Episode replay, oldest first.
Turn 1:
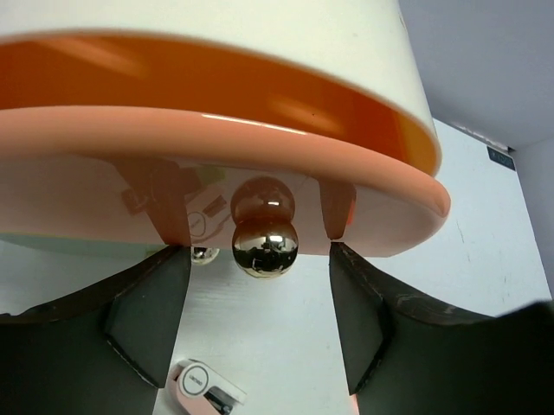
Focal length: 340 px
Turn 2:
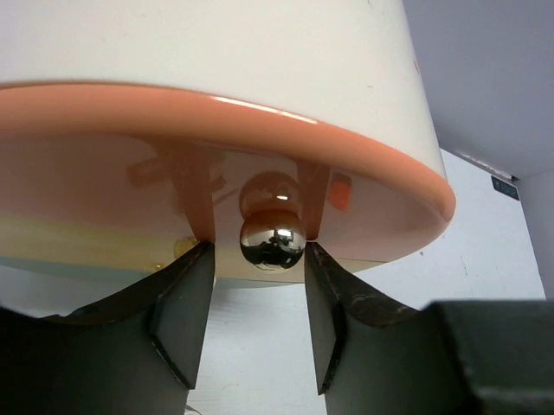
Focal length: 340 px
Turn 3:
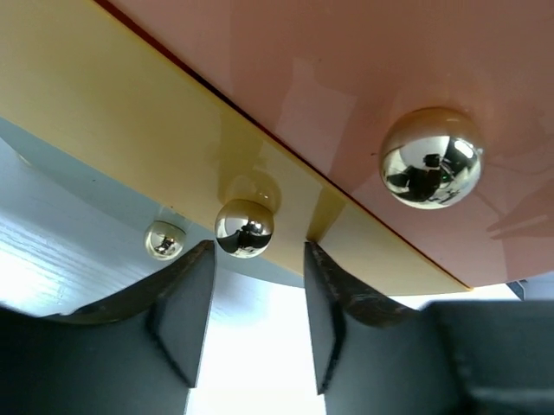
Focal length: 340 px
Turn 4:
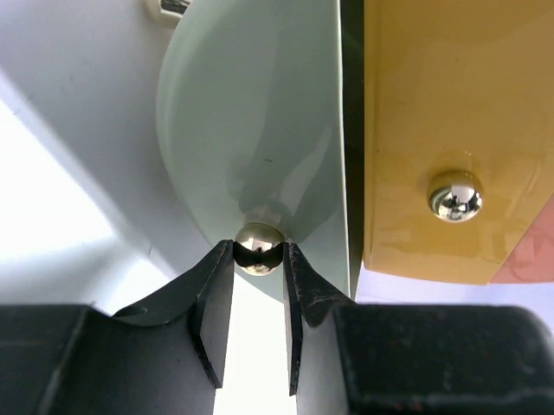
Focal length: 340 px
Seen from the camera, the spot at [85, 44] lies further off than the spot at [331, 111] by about 0.025 metres.
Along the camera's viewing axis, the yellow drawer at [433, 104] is 0.124 metres out.
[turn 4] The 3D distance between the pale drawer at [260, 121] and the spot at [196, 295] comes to 0.057 metres.
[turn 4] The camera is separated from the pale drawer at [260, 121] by 0.108 metres.
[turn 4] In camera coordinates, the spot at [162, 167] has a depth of 0.172 metres.
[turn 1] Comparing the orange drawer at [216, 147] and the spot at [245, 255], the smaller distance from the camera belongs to the orange drawer at [216, 147].
